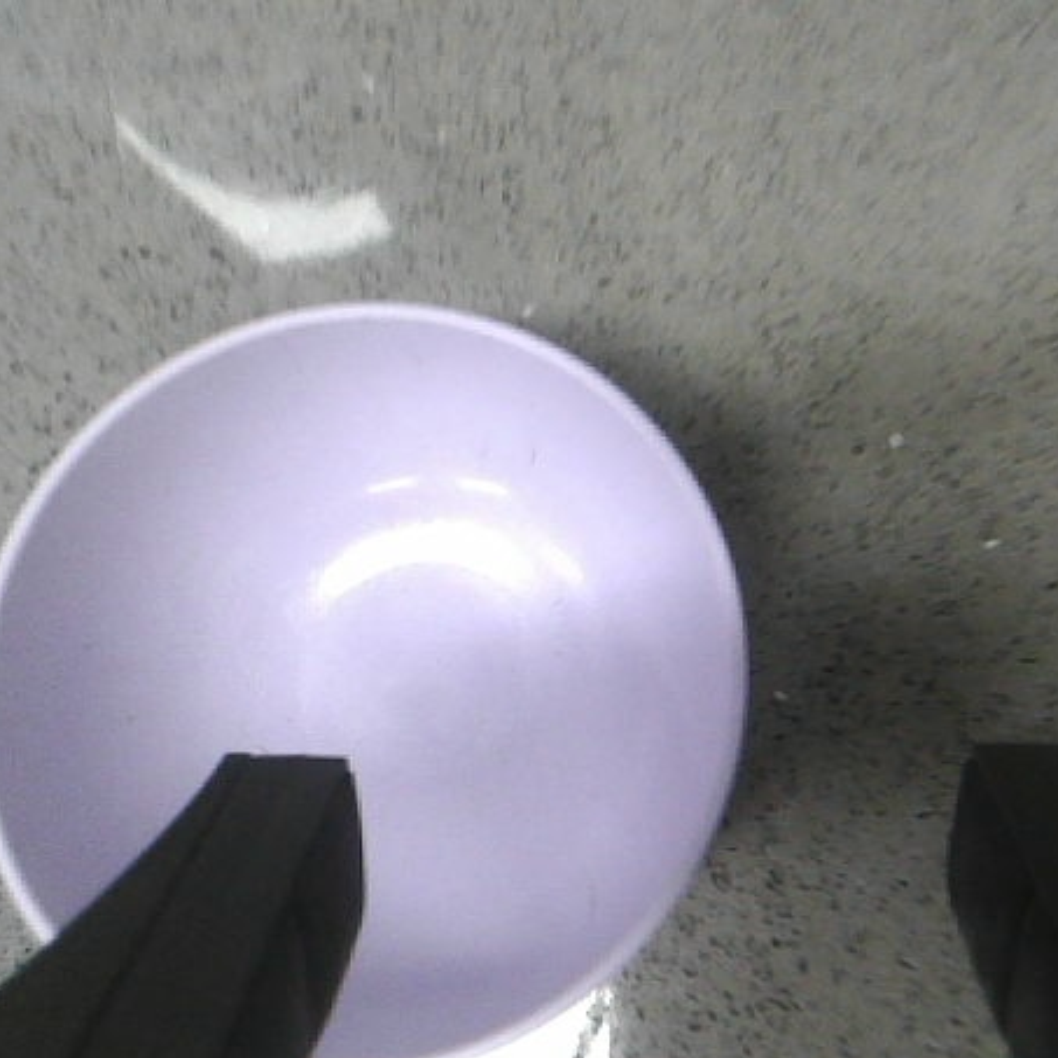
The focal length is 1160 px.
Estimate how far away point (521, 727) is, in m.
0.246
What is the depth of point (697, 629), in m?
0.215
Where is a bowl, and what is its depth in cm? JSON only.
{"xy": [360, 634], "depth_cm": 25.0}
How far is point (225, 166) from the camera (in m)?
0.286
